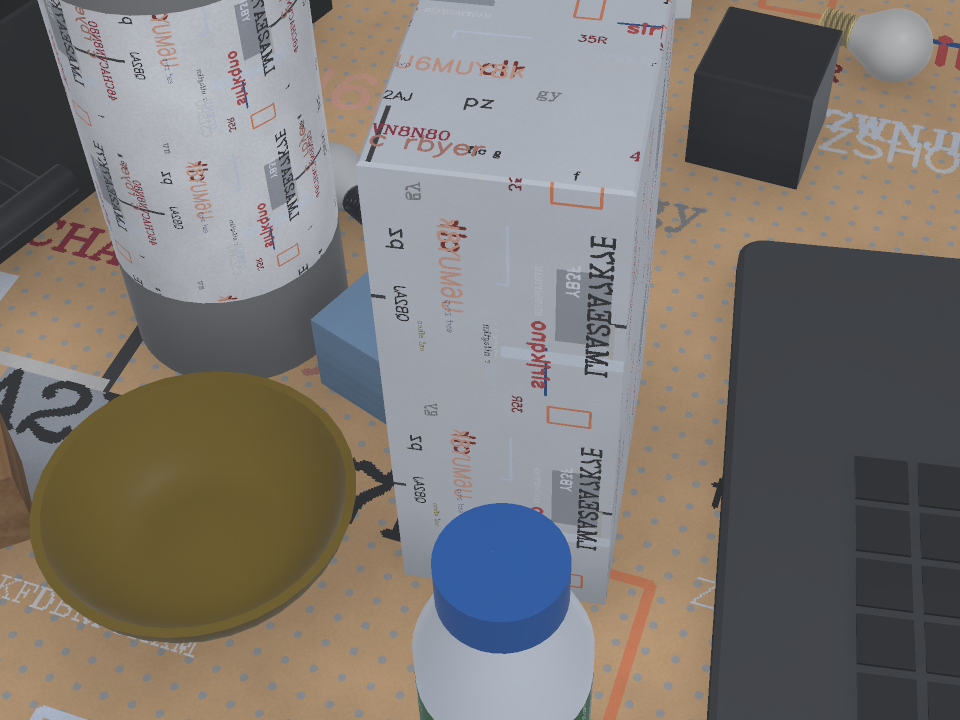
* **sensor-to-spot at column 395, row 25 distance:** 0.618 meters.
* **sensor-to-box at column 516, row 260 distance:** 0.322 meters.
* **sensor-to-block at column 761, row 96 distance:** 0.517 meters.
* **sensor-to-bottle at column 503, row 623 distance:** 0.293 meters.
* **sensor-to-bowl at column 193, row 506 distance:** 0.447 meters.
